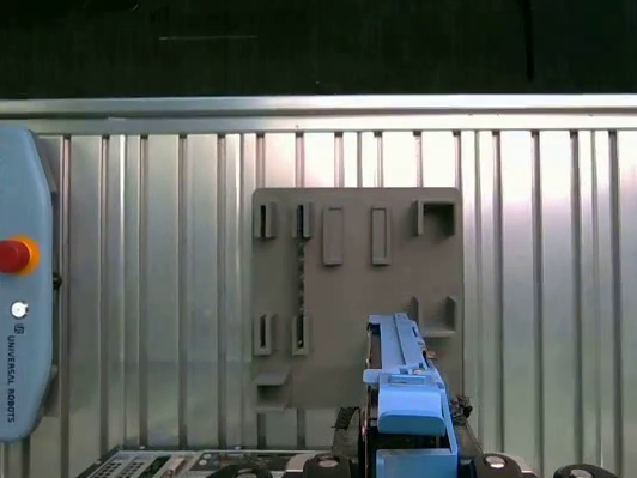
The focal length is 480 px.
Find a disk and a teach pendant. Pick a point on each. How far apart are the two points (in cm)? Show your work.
Disk: pixel (402, 375), depth ≈ 15.2 cm
Teach pendant: pixel (7, 298), depth ≈ 43.3 cm
Difference across the image ≈ 34.5 cm
Depth difference = 43.3 - 15.2 = 28.1 cm
Straight-line distance = √(difference across the image² + depth difference²) = √(34.5² + 28.1²) = 44.5 cm
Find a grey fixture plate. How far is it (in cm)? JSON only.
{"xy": [350, 285], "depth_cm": 46.4}
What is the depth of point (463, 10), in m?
1.301
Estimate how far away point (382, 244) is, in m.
0.460
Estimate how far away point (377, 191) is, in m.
0.467
